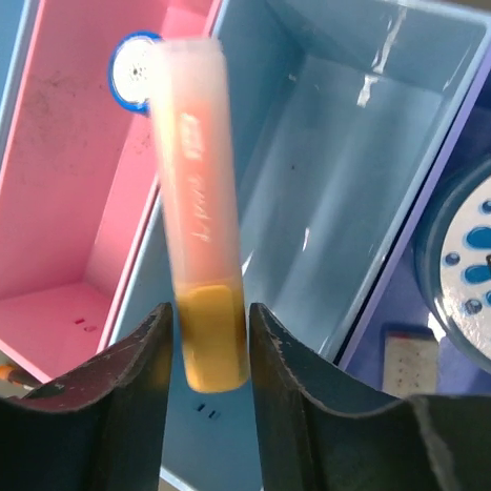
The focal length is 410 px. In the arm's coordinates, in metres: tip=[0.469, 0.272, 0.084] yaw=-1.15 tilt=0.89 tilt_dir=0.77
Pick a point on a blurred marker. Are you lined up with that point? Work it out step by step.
Blurred marker: at (193, 189)
Spot straight below the gripper: (211, 311)
Error right in the image ≈ 0.005 m (as if seen from straight overhead; perspective puts the point's pixel left of the landing spot)
Error up in the image ≈ 0.041 m
Image right, in the arm's axes = (cos(yaw), sin(yaw)) = (cos(-1.15), sin(-1.15)) = (0.408, -0.913)
Image up, in the arm's axes = (-sin(yaw), cos(yaw)) = (0.913, 0.408)
Move = error right · image right + error up · image up = 0.005 · (0.408, -0.913) + 0.041 · (0.913, 0.408) = (0.039, 0.012) m
New position = tip + move = (0.469, 0.272) + (0.039, 0.012) = (0.508, 0.284) m
Length of the move = √(0.039² + 0.012²) = 0.041 m
Lined up (within 0.02 m)? 0.041 ≥ 0.02, so no
